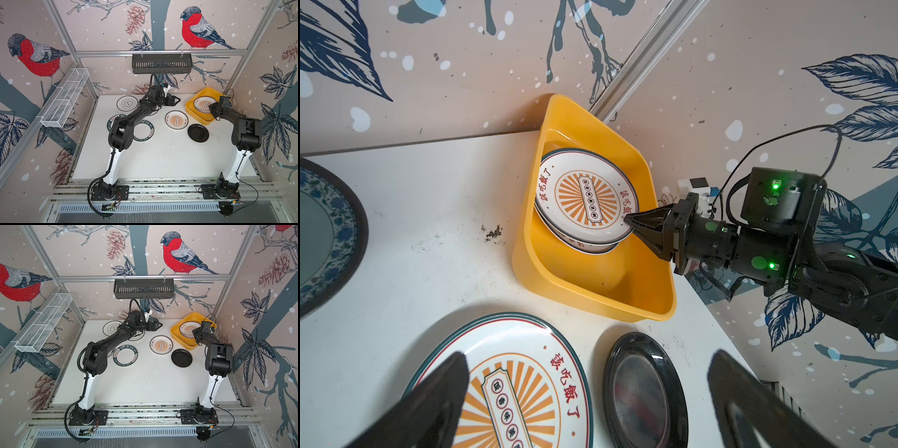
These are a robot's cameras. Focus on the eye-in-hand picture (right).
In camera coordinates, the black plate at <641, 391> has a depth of 34cm.
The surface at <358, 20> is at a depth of 19cm.
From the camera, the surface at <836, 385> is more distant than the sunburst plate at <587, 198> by 13cm.
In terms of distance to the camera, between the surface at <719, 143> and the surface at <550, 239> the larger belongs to the surface at <719, 143>.
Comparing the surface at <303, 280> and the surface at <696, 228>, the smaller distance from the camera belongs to the surface at <303, 280>.
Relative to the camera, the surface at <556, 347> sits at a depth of 29cm.
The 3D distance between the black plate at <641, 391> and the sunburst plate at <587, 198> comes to 27cm.
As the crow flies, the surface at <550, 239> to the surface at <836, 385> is 66cm.
